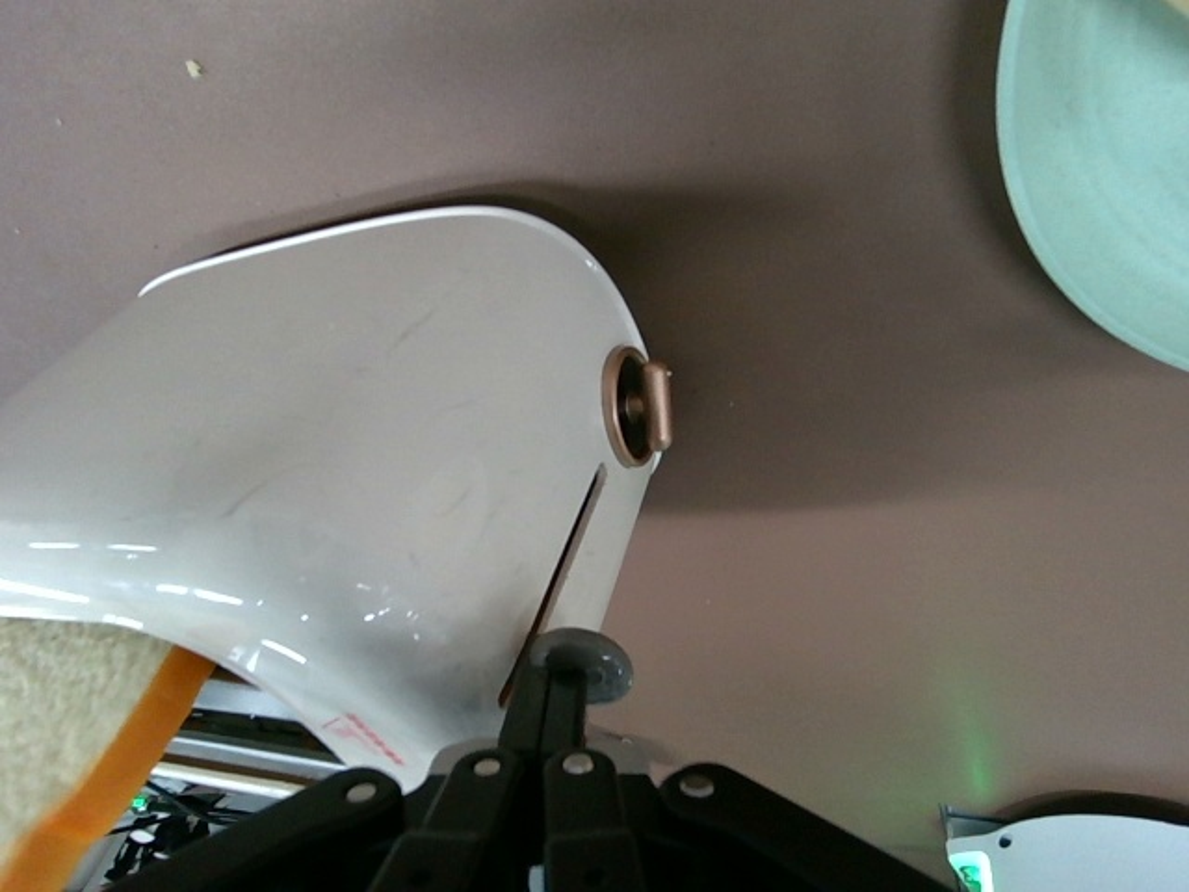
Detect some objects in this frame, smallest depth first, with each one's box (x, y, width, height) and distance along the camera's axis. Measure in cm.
- white device: [0, 208, 669, 580]; 15.2 cm
- light green plate: [998, 0, 191, 370]; 17.6 cm
- bread slice: [0, 619, 214, 273]; 17.6 cm

